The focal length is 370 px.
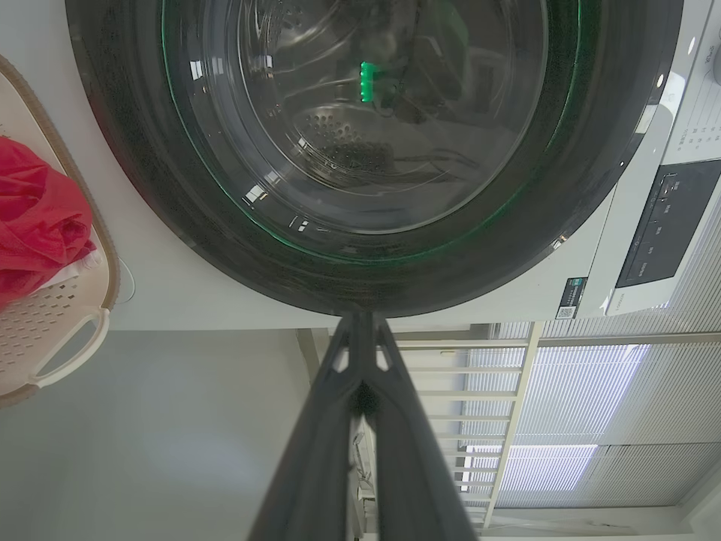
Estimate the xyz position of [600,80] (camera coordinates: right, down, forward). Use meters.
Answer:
(0.198, -0.157, 0.300)

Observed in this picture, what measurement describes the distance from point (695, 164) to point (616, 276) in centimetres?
14.5

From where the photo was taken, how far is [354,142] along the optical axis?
40.9cm

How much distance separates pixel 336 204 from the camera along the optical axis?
1.437 ft

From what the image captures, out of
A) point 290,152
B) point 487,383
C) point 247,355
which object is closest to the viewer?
point 290,152

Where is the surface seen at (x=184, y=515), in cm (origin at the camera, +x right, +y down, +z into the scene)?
(-41.0, 57.2, 80.9)

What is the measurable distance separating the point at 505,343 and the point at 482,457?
788mm

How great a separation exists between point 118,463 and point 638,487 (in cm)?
258.2

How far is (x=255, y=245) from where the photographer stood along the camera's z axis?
409 millimetres

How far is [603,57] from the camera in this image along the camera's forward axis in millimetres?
292

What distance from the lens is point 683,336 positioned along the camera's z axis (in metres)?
1.381

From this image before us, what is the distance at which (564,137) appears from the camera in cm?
33.2

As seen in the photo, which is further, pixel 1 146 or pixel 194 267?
pixel 194 267

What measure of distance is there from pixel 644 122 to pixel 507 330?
56.56 inches

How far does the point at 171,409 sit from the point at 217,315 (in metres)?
0.427

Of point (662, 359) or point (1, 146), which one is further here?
point (662, 359)

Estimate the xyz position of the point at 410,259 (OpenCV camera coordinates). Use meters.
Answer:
(0.057, -0.011, 0.409)

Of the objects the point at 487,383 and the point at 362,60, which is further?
the point at 487,383

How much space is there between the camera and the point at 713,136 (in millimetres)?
358

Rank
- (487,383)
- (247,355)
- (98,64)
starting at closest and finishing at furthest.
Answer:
(98,64) < (247,355) < (487,383)

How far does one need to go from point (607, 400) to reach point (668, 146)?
1.716m

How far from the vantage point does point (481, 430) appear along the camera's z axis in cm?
193.1

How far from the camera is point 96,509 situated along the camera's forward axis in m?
0.574
